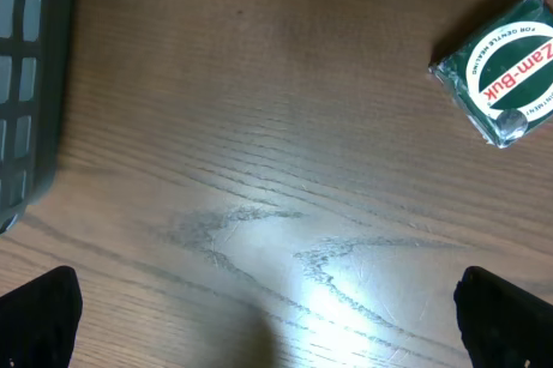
How would you describe where the green round-label Zam-Buk tin at column 521, row 70 is, relative to the fingers, on all three gripper axes, in centimeters?
right: 14.4; up: 1.9; forward: 14.3

